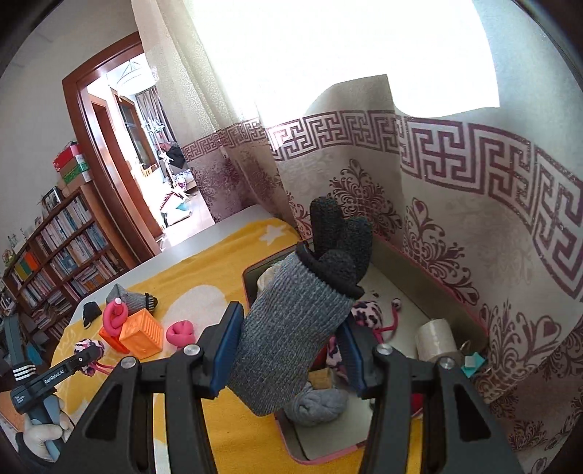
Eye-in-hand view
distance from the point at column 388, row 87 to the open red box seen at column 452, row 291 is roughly 20 centimeters
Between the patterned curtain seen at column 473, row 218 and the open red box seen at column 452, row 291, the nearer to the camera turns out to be the patterned curtain.
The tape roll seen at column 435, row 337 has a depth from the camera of 15 centimeters.
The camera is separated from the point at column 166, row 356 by 27 centimeters.
